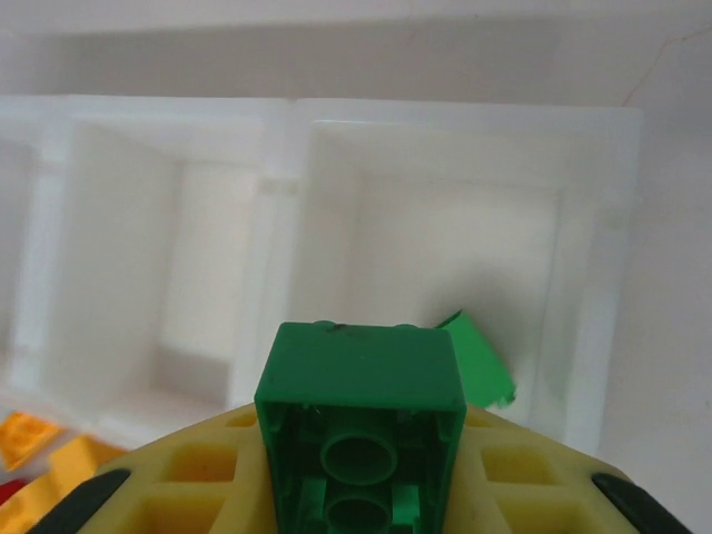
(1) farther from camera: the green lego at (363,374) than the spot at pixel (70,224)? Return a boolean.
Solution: False
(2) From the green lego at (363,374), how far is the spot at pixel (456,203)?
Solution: 16.7 centimetres.
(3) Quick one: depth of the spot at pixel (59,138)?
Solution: 20.3 centimetres.
